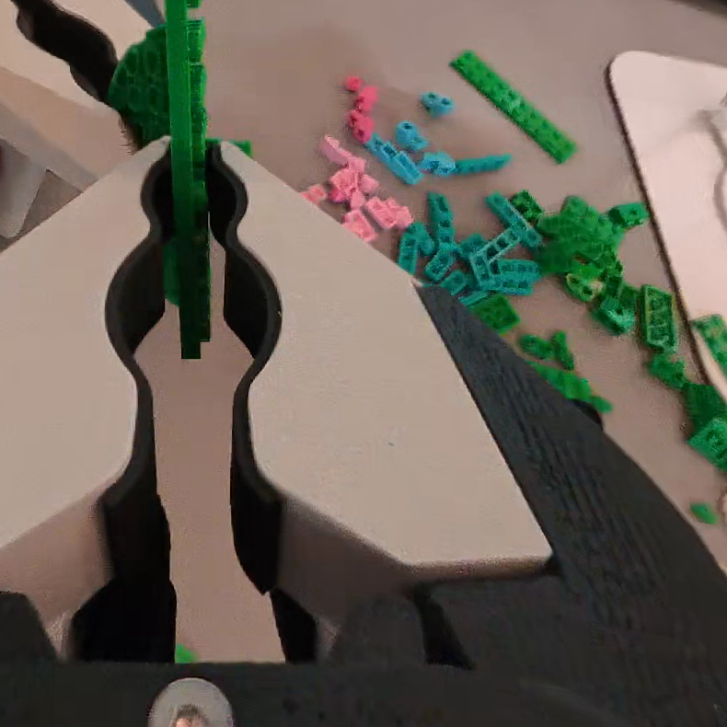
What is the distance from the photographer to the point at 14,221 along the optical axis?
18.6 centimetres

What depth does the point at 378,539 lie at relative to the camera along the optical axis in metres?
0.072

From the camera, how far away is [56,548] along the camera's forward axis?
6.7 centimetres

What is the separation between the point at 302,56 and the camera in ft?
1.203

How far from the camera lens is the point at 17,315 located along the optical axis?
8.4 centimetres

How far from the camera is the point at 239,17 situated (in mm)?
357
